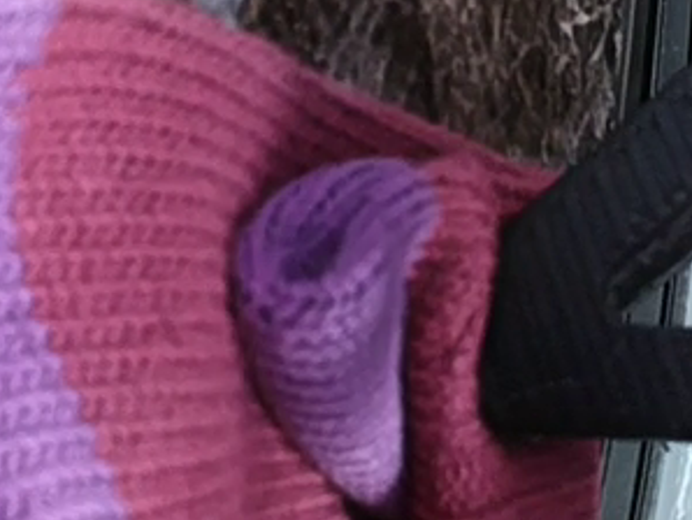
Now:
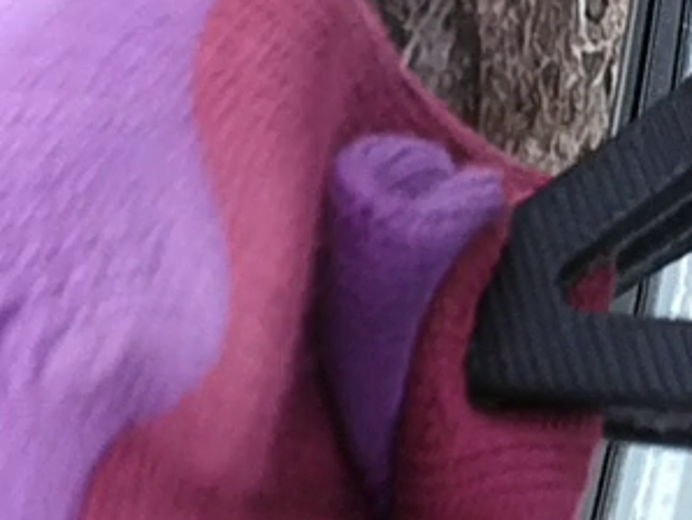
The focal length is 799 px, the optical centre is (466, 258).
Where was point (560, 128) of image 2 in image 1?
[552, 123]
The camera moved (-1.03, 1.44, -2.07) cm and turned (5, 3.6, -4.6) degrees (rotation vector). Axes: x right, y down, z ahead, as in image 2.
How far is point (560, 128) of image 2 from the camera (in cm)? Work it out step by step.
Same point in image 1: (552, 123)
Lens distortion: small
Without the rotation = (552, 123) rotated by (-5, -3.6, 4.6) degrees = (508, 199)
Parallax in y = 199 - 128 = 71 px
Pixels from centre = 199 - 258 = -59 px
Depth = (focal length * move down - pixels from centre * move ahead) / parallax = (799 * 1.44 - (-59) * (-2.07)) / 71 = (1150.56 - 122.13) / 71 = 1028.43 / 71 = 14.5 cm
